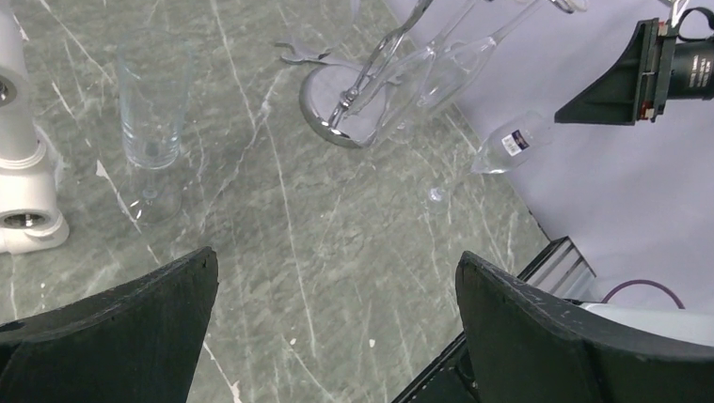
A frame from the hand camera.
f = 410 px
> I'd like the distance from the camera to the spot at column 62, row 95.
47.1 centimetres
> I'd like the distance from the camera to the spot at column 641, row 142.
63.3 centimetres
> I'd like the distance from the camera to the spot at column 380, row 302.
55.2 centimetres
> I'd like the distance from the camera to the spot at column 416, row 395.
51.9 centimetres
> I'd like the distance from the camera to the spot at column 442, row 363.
55.6 centimetres
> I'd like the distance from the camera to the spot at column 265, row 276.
49.5 centimetres
